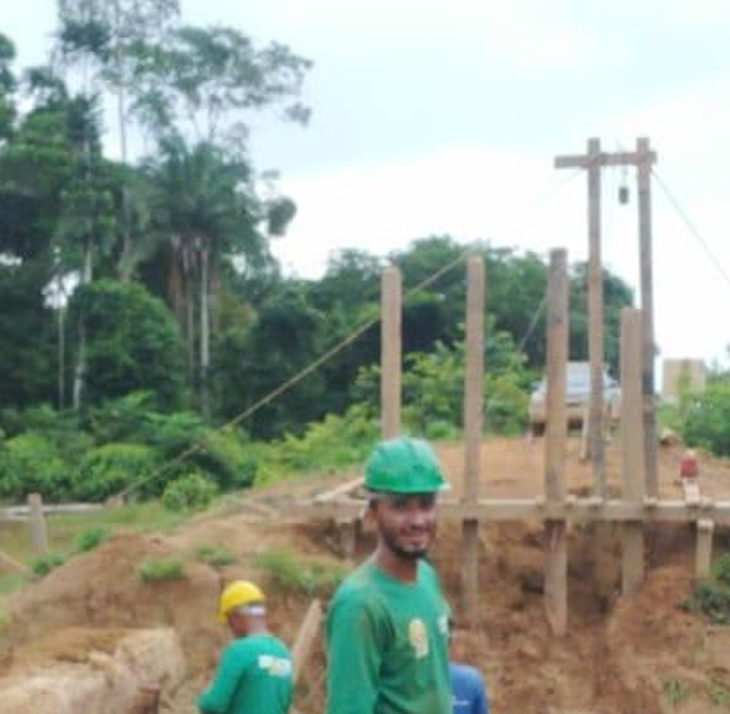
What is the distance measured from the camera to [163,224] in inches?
1566

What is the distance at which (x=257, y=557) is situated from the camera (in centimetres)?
1389

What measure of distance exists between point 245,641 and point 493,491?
9.50 meters

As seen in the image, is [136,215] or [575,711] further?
[136,215]

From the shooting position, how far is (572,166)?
14.3m

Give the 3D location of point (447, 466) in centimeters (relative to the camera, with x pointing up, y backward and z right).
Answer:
(-125, -1734, 93)

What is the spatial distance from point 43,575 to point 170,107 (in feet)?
85.2

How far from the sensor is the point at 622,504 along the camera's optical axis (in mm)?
13628

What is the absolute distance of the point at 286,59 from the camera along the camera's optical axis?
4082cm

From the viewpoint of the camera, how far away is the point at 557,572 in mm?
13585

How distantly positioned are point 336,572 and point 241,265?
29.4m

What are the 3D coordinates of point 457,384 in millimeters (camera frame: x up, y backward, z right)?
(-505, -27841, 1689)

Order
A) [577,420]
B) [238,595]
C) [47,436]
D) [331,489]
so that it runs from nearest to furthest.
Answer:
[238,595] → [331,489] → [577,420] → [47,436]

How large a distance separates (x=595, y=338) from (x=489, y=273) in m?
25.4

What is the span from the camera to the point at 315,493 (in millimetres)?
17042

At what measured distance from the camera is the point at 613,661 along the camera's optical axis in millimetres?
13055

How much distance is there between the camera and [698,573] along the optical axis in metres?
13.6

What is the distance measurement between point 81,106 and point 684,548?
29512mm

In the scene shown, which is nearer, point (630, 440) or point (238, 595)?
point (238, 595)

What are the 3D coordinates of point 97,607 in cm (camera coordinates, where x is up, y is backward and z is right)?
(-219, -1349, -232)

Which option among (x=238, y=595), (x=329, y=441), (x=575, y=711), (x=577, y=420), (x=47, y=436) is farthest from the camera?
(x=47, y=436)

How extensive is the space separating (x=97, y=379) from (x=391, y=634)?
35118 mm

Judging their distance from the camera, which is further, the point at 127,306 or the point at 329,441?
the point at 127,306
